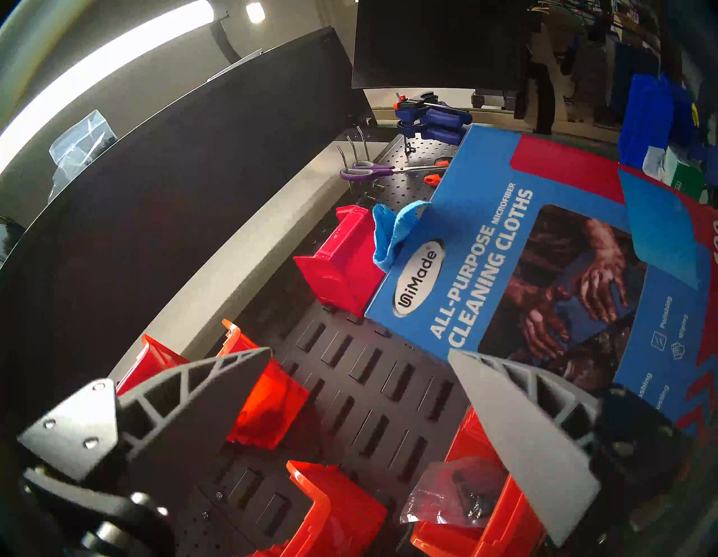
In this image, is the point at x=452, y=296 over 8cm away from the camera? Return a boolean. true
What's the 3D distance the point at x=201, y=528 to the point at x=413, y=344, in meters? 0.386m
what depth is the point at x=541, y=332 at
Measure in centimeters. 14.2cm
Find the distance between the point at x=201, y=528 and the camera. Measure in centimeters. 27.8cm
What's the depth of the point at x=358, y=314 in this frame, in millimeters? 414mm
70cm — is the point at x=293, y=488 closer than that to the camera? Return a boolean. true
